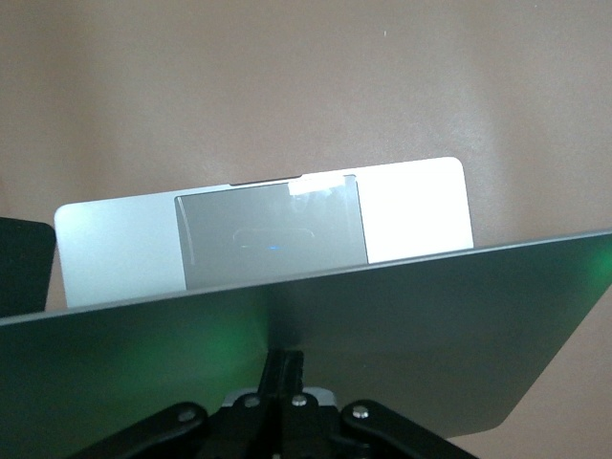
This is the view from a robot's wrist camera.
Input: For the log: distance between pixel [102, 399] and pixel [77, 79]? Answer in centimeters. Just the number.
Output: 23.1
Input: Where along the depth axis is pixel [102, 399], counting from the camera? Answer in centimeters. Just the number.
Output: 16.2
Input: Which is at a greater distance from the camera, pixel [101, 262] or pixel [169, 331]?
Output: pixel [101, 262]
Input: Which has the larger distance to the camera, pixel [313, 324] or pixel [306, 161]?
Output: pixel [306, 161]
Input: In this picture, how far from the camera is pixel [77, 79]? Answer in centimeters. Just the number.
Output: 27.2
